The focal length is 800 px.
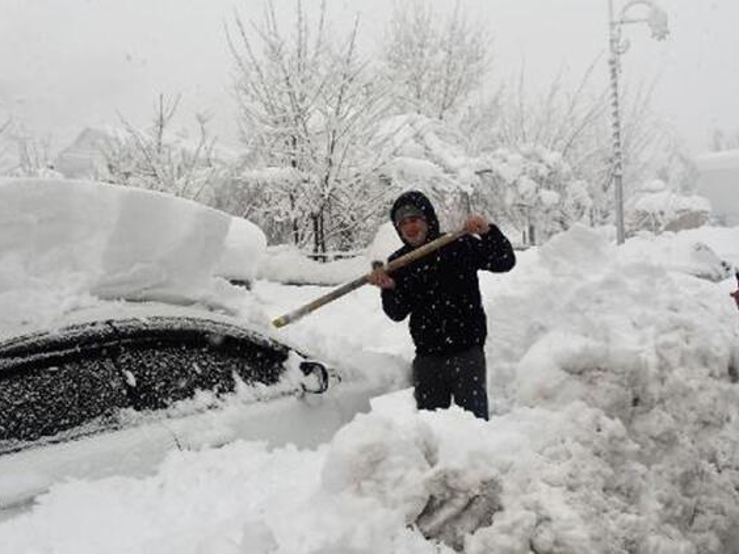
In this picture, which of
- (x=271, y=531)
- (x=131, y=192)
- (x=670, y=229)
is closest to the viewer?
(x=271, y=531)

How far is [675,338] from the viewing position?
4166mm

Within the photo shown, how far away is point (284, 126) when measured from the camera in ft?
51.0

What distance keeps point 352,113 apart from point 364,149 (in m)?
0.86

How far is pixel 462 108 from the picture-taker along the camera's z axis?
83.8ft

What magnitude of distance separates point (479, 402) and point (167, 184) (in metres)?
13.7

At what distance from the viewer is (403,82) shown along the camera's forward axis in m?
24.1

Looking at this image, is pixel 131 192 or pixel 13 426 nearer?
pixel 13 426

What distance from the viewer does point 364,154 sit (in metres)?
15.7

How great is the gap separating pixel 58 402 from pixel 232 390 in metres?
0.77

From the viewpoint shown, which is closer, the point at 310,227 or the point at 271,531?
the point at 271,531

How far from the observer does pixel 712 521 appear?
127 inches

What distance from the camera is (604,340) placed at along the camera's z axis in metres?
3.86

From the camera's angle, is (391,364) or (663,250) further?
(663,250)

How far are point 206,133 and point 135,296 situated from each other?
15811mm

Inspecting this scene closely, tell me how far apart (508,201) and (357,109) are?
22.0 ft

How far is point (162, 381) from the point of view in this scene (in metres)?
2.87

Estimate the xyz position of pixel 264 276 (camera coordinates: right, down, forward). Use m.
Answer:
(-1.55, -0.01, 11.66)

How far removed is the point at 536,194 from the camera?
20663 millimetres

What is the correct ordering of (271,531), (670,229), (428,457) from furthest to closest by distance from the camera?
1. (670,229)
2. (428,457)
3. (271,531)

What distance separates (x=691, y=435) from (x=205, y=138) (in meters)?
15.2

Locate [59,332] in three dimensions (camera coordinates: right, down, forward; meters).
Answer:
(-1.01, 0.18, 2.55)

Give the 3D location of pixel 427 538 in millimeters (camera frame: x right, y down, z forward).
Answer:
(162, 736, 2253)
